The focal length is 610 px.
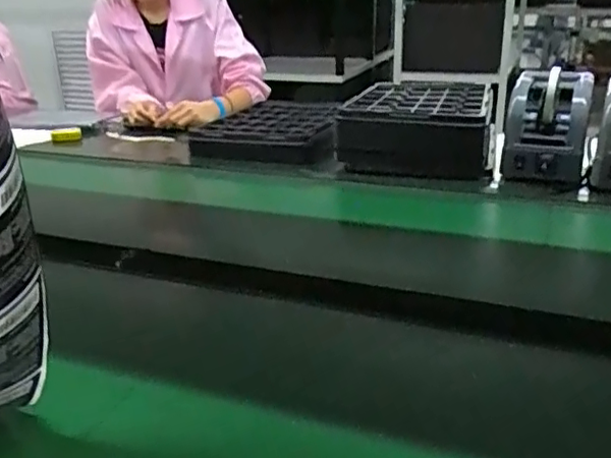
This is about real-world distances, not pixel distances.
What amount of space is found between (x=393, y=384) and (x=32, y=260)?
350 mm

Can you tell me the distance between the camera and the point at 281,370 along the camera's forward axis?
1.926ft

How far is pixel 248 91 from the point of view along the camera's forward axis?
1.633 meters

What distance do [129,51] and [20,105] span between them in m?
0.403

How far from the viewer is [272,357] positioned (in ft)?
1.946

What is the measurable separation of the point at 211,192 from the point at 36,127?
56.0 cm

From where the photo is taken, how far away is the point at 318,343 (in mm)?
589

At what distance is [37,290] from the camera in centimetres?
35.6

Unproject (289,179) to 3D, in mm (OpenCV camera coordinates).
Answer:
(-26, -81, 1007)

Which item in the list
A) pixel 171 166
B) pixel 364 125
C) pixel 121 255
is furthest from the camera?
pixel 171 166

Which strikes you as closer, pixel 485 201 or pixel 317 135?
pixel 485 201

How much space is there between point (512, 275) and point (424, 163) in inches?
11.51

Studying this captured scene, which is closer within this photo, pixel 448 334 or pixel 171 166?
pixel 448 334

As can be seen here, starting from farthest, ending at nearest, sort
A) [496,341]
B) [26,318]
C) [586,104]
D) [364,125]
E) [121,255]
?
[364,125] > [586,104] > [121,255] > [496,341] > [26,318]

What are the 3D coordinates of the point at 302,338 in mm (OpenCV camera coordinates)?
(-2, 106, 593)

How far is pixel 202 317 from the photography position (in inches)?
26.46

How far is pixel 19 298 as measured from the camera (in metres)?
0.334

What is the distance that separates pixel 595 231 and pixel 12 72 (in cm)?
161.5

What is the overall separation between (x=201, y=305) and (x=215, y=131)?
1.819 ft

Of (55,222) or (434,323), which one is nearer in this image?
(434,323)

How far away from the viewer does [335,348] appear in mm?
585

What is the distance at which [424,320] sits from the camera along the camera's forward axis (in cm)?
58.5

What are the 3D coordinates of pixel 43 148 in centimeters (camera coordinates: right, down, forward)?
(-54.3, -16.8, 126.6)
